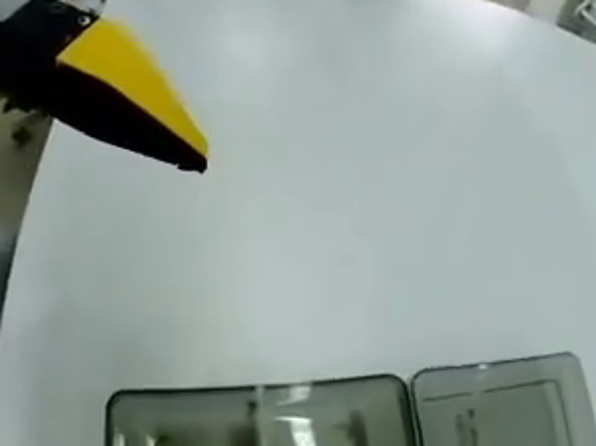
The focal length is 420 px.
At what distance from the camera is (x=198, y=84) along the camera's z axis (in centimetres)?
33.3

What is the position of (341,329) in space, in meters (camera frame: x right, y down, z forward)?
(0.023, 0.054, 0.213)

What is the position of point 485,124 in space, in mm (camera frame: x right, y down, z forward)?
(173, -97, 358)

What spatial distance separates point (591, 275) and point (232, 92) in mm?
315

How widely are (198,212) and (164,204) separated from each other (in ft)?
0.073

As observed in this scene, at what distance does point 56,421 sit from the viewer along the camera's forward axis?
0.161m

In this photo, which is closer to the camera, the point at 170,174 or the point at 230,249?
the point at 230,249

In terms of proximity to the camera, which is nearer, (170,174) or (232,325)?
(232,325)

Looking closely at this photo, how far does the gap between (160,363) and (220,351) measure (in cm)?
3.0

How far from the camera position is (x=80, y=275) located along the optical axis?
0.211m

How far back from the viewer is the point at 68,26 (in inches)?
3.57

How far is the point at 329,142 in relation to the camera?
0.993 ft

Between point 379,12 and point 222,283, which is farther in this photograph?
point 379,12

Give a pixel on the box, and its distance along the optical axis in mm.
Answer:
(260,393), 145 mm

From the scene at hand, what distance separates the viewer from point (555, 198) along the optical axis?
314mm

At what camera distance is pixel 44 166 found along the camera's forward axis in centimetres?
26.1

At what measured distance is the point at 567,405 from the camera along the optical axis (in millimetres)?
173

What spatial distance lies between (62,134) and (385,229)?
0.243 m
